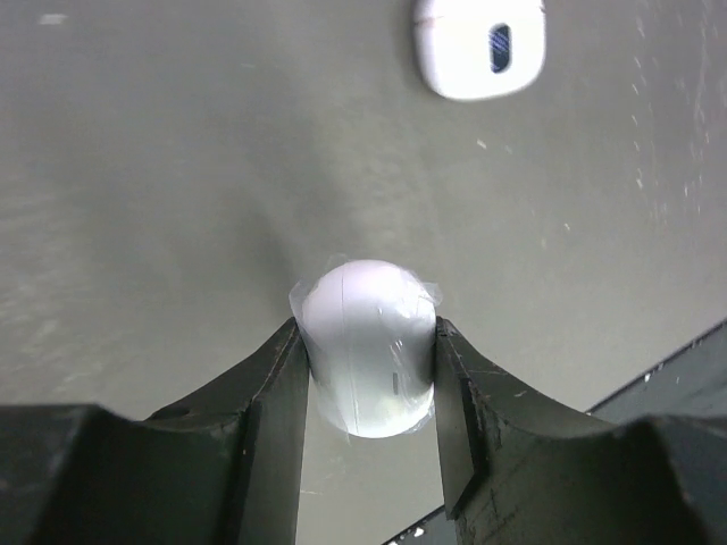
For this image, is the charging case at pixel (x=367, y=346) less than 30 centimetres away from the camera? Answer yes or no.
Answer:
yes
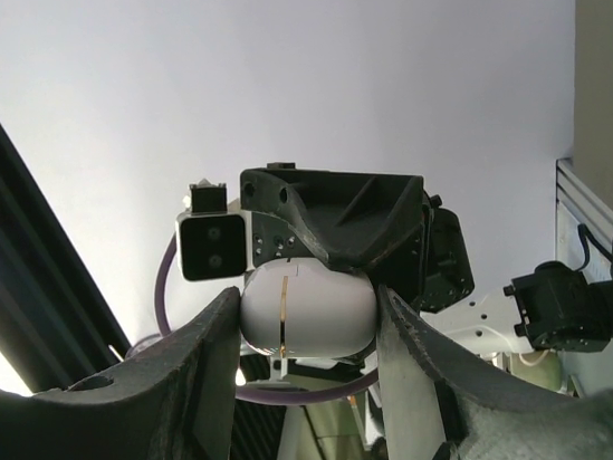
For this image, is the spot at (x=393, y=380) less than 6 centimetres away from the camera? Answer yes or no.
Answer:
no
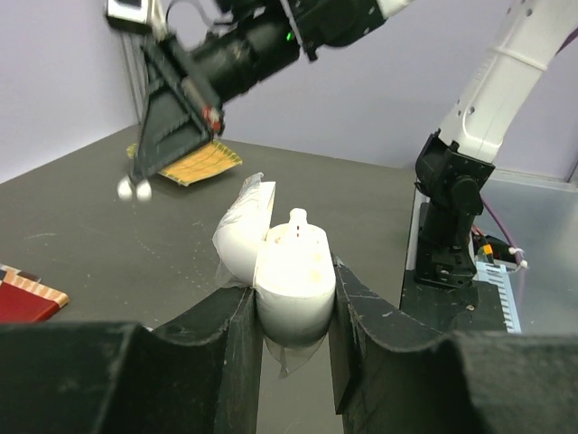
For this image, is the green light at pixel (x=289, y=37) less than 70 centimetres away from the camera? Answer yes or no.
Answer:
yes
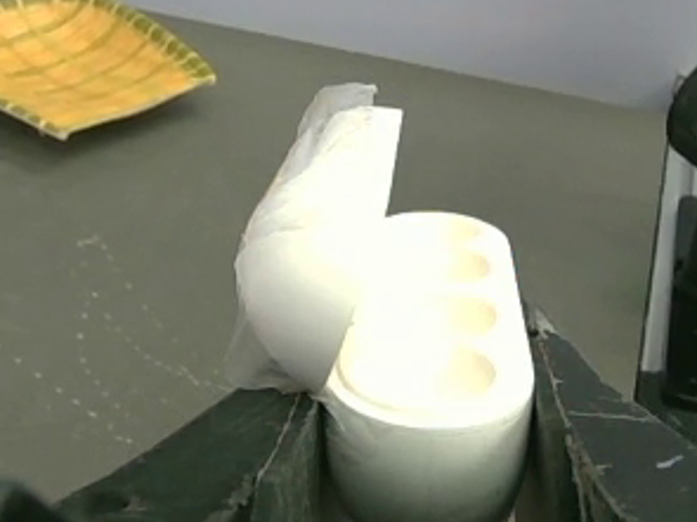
For this image, is the case at pixel (x=426, y=374) less than 7 centimetres away from the camera? Answer yes or no.
Answer:
no
